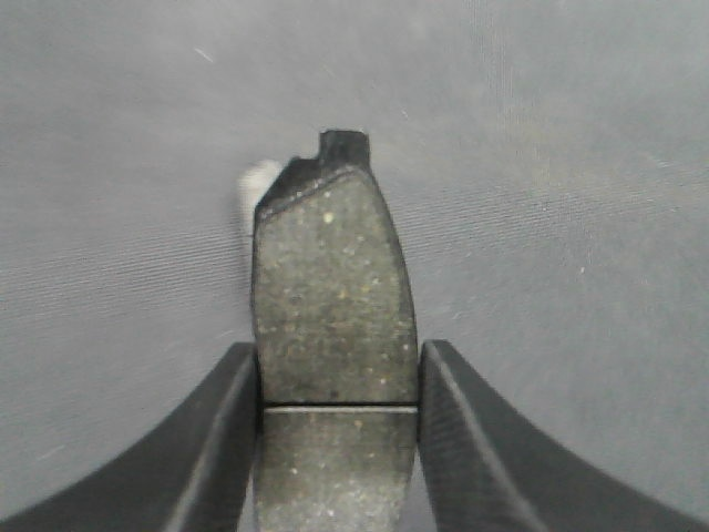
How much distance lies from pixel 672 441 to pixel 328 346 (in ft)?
0.895

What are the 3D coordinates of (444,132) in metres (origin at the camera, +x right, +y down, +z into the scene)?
(0.071, -0.074, 0.370)

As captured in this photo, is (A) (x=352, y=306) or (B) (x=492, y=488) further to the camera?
(A) (x=352, y=306)

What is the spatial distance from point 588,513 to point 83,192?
0.339 metres

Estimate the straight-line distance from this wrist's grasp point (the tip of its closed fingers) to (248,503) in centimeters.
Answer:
19.5

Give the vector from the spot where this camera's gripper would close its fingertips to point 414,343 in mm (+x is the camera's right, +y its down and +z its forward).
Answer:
(16, -7, 2)

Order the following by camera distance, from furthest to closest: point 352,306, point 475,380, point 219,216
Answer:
point 219,216
point 352,306
point 475,380

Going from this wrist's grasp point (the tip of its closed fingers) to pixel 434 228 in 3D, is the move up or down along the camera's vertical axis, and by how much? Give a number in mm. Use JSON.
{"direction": "up", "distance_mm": 38}

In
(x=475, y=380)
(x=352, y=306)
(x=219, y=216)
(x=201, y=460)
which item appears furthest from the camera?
(x=219, y=216)

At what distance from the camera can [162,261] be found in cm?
32.4

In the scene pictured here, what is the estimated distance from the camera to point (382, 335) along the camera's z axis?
0.120 metres

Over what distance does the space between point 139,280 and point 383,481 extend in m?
0.238

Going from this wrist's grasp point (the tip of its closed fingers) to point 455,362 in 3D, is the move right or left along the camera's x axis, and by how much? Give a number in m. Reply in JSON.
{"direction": "right", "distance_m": 0.022}

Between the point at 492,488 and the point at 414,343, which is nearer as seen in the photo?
the point at 492,488

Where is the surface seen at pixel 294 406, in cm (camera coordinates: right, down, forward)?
(-1.0, 3.5, 11.8)

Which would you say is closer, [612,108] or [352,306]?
[352,306]

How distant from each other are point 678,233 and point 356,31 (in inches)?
10.16

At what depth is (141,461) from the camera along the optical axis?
7.4cm

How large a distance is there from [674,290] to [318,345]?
0.300 m

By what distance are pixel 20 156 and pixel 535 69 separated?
35.3 centimetres

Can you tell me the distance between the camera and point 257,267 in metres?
0.131

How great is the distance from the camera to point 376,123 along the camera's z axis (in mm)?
370

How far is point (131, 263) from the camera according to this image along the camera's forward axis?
323mm

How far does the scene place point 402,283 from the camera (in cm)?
12.7

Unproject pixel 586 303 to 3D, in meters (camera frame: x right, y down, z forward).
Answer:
(0.148, 0.037, 0.329)

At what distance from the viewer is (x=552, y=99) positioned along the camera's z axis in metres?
0.387

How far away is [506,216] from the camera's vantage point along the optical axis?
1.140ft
